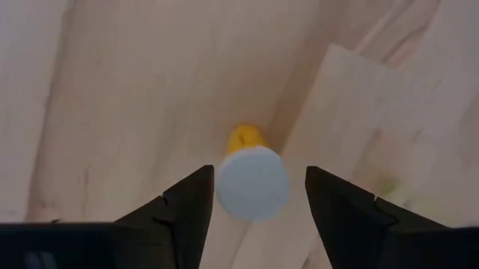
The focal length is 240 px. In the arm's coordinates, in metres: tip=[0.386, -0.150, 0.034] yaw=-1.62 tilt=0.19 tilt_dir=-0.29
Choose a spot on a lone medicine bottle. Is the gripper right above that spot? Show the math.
Lone medicine bottle: at (252, 179)
Spot straight below the gripper: (263, 179)
Error right in the picture ≈ -0.007 m
Error up in the picture ≈ 0.009 m
Picture right, in the arm's axes = (cos(yaw), sin(yaw)) = (cos(-1.62), sin(-1.62)) = (-0.049, -0.999)
Picture up, in the arm's axes = (-sin(yaw), cos(yaw)) = (0.999, -0.049)
Move = error right * picture right + error up * picture up = -0.007 * (-0.049, -0.999) + 0.009 * (0.999, -0.049) = (0.009, 0.007) m
Target = tip + move = (0.386, -0.150) + (0.009, 0.007) = (0.395, -0.143) m
Length of the move = sqrt(0.009^2 + 0.007^2) = 0.011 m
Lined up (within 0.02 m)? 0.011 < 0.02, so yes
